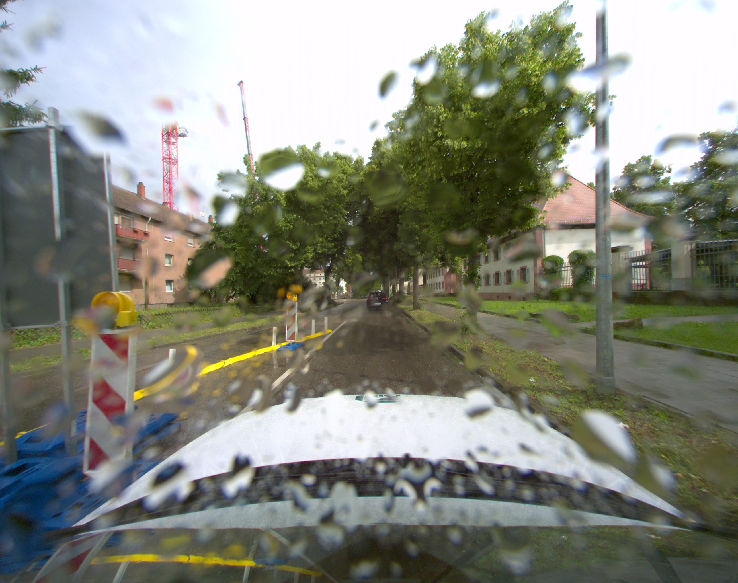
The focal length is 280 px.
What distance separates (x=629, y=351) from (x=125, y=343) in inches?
306

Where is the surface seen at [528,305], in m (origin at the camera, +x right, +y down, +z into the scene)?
(9.34, 0.94, 16.67)

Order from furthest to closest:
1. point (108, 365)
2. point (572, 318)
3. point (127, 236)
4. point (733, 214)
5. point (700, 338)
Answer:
point (733, 214), point (127, 236), point (572, 318), point (700, 338), point (108, 365)

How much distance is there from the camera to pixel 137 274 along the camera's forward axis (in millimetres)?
25352

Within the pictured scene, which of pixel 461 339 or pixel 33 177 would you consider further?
pixel 461 339

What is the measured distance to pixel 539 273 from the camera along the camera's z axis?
84.6 feet

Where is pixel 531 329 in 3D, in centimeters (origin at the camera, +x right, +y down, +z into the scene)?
(502, 125, 884)

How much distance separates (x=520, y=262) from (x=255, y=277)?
27.8 m

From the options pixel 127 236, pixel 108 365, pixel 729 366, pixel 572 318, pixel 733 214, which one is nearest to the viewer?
pixel 108 365

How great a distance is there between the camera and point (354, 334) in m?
9.70

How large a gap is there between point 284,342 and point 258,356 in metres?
0.78

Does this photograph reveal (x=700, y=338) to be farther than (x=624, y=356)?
Yes

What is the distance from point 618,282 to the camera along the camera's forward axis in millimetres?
17239

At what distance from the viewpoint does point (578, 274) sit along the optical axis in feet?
66.5

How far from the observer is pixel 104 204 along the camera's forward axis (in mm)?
2328

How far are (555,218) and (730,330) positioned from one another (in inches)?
867

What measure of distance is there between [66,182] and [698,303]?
20.7m

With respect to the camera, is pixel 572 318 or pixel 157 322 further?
pixel 572 318

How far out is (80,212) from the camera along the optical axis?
7.65ft

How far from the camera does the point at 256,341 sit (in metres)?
7.33

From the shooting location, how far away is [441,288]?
214ft

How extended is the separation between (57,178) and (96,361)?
1704mm

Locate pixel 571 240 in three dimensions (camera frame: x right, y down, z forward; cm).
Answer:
(1835, -458, 2573)
